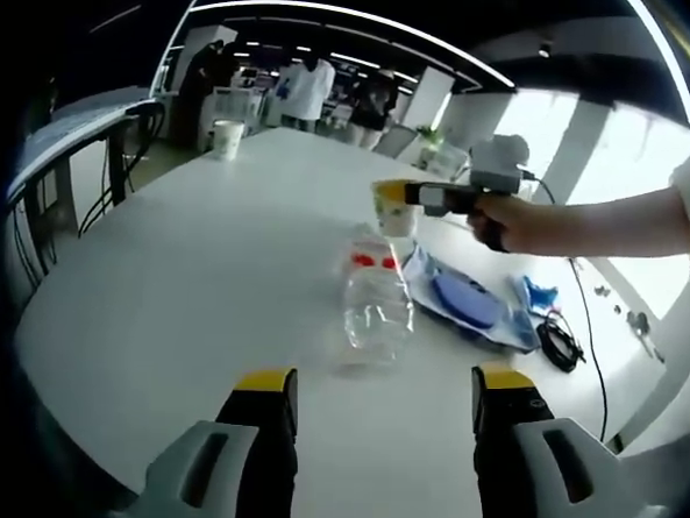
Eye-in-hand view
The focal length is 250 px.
How far would I have to move to get from the white counter located at (191, 270) to point (471, 126) in a straight line? No need to be exact.

18 feet

Give me the depth of point (525, 115). No need to be exact.

9 feet

If you measured straight from point (402, 120) to point (194, 255) with a ruler, what would you get? No need to be exact.

19 feet

Compute the norm of the vector from point (215, 370) to point (471, 133). No need to be exact.

18 feet

How far away from the viewer does point (402, 120) sit? No need to be exact.

16 feet

From this vantage point, how far off is point (471, 126)? No need to be exact.

14 feet

Tell me how much more distant point (471, 133) is than the white counter located at (191, 270). No need to be exact.

13 feet

